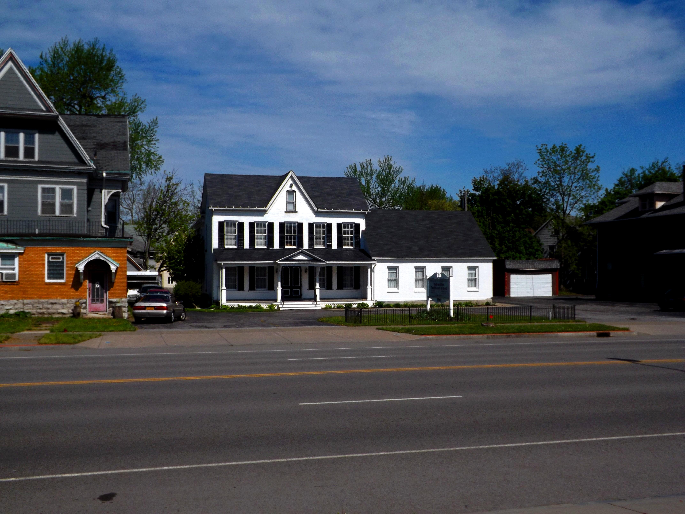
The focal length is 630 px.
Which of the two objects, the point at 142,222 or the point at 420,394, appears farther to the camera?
the point at 142,222

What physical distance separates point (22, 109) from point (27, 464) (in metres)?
30.4

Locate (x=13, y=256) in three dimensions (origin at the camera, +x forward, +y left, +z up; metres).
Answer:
(32.19, 16.85, 0.04)

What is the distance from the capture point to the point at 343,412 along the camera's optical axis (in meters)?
10.6

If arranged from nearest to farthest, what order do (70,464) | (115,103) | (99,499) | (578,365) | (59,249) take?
1. (99,499)
2. (70,464)
3. (578,365)
4. (59,249)
5. (115,103)

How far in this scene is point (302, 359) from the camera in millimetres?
18406

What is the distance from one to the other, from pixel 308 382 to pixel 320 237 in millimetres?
34269

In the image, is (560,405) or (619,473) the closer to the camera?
(619,473)

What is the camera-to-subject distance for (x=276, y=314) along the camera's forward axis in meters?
38.4

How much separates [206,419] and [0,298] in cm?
2650

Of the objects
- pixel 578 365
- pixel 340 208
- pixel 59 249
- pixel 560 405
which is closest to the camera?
pixel 560 405

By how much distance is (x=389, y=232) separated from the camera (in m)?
50.4

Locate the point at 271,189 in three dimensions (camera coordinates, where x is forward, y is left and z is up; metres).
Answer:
(47.69, 5.37, 5.13)

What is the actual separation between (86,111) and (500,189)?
4293 cm

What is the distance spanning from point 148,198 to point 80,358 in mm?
46852

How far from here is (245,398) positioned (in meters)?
11.9

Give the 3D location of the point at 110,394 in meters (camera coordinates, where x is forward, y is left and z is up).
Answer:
(12.42, 4.57, -2.70)

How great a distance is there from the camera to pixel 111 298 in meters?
34.0

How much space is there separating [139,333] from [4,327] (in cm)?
531

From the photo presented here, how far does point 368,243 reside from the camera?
4834cm

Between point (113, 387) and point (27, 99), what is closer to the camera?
point (113, 387)

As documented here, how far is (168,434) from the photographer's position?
912 cm

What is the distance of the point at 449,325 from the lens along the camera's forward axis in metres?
29.1
